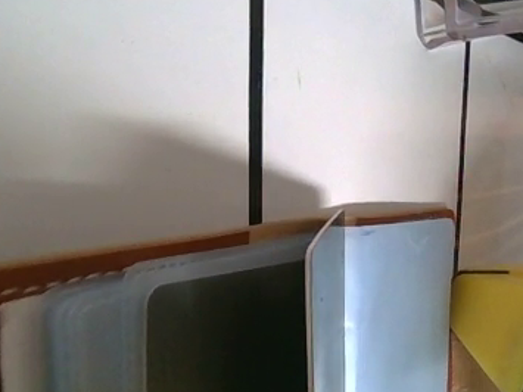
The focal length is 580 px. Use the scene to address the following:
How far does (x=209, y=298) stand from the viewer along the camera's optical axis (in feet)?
0.299

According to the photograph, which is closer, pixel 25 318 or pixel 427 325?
pixel 25 318

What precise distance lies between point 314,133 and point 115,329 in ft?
0.226

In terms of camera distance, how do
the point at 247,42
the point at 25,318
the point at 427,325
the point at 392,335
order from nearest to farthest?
the point at 25,318 → the point at 247,42 → the point at 392,335 → the point at 427,325

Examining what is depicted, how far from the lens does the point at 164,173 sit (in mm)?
100

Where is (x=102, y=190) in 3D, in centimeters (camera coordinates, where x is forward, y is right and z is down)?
(9.1, -2.4, -0.1)

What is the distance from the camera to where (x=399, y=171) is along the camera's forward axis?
159mm

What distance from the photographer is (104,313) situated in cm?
7.5

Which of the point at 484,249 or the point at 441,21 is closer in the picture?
the point at 441,21

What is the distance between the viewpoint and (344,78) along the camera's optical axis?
0.448 feet

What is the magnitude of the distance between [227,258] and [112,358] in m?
0.026

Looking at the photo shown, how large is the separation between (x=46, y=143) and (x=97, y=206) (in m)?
0.012

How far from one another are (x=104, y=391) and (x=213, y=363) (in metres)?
0.020

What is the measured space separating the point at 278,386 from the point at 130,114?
0.053m

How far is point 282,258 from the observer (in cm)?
10.5

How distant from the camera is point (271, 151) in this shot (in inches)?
4.70

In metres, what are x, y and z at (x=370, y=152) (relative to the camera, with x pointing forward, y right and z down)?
(0.147, 0.028, -0.011)

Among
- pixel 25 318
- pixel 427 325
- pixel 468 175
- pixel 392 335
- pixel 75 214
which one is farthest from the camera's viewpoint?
pixel 468 175

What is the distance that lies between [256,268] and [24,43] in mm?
48

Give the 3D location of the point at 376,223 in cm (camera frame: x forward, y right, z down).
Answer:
(12.6, 2.5, 0.6)

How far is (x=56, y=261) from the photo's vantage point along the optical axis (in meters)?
0.073

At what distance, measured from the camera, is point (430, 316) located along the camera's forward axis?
0.158 meters

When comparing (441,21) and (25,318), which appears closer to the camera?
(25,318)
